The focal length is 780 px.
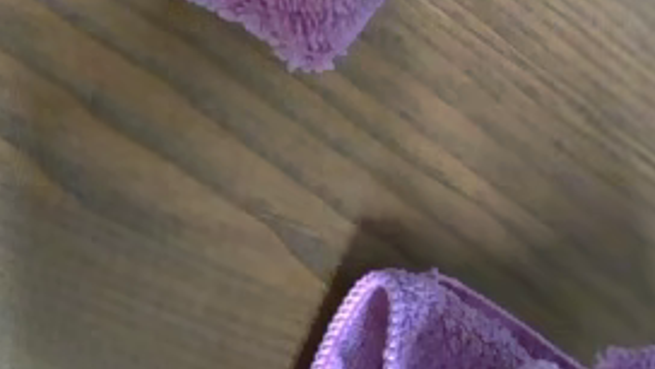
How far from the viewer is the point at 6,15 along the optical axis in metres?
0.176

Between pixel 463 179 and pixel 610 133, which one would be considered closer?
pixel 463 179

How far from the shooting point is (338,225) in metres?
0.224

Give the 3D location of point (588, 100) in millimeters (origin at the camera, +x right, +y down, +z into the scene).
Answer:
(87, -29, 272)

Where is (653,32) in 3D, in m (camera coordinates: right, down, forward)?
(0.115, -0.054, 0.287)

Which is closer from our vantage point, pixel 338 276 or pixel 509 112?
pixel 338 276

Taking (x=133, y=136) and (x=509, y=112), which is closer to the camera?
(x=133, y=136)

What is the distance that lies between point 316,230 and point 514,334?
6.6 centimetres

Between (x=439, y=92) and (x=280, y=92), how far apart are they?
0.054 meters

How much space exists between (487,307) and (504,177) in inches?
1.82

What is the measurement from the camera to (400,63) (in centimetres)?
23.3

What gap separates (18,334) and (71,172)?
0.040m

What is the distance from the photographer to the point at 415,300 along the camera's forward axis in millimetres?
212

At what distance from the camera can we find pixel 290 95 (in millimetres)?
215

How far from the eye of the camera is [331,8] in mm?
132

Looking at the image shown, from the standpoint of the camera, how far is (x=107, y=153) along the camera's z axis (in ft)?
0.624

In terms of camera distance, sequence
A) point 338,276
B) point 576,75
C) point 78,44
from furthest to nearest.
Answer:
1. point 576,75
2. point 338,276
3. point 78,44

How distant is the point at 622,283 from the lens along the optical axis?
0.283 m

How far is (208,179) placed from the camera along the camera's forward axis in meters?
0.204

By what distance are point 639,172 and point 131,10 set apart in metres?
0.188

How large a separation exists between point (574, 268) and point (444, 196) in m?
0.060

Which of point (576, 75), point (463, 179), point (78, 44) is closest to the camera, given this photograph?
point (78, 44)

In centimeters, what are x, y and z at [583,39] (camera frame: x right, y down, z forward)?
(8.5, -4.9, 27.0)
